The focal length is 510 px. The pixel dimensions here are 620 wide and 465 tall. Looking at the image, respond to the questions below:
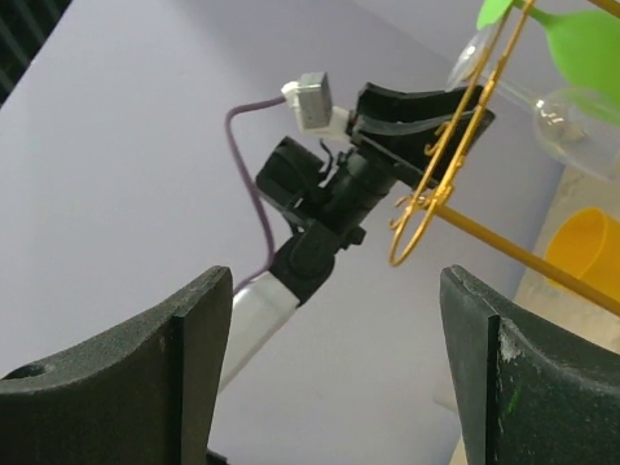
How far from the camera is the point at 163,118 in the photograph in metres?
0.89

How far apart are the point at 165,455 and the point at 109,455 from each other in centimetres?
2.4

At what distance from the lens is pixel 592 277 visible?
42.4 cm

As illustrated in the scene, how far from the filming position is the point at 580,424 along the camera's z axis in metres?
0.06

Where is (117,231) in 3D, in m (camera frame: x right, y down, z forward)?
(-0.319, -0.002, 0.861)

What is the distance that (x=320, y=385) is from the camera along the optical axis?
32.94 inches

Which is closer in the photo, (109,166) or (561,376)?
(561,376)

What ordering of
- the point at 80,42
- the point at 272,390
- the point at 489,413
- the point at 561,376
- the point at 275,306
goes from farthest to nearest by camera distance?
the point at 80,42 > the point at 272,390 > the point at 275,306 > the point at 489,413 > the point at 561,376

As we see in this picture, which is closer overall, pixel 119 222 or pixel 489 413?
pixel 489 413

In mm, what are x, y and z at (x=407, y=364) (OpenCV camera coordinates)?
(165, 224, 860)

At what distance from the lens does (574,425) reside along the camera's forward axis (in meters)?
0.06

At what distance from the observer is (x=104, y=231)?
85.9cm

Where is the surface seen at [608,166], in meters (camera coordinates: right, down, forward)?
(0.284, -0.063, 0.463)

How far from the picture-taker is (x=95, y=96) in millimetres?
883

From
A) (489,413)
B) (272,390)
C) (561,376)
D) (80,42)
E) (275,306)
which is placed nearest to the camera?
(561,376)

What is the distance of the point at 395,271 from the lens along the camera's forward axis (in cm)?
88.4

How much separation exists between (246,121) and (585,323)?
0.62m

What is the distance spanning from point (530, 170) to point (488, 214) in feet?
0.42

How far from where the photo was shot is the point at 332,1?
945 mm

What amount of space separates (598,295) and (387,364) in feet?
1.73

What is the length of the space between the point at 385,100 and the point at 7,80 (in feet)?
9.72

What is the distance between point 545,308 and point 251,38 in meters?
0.68
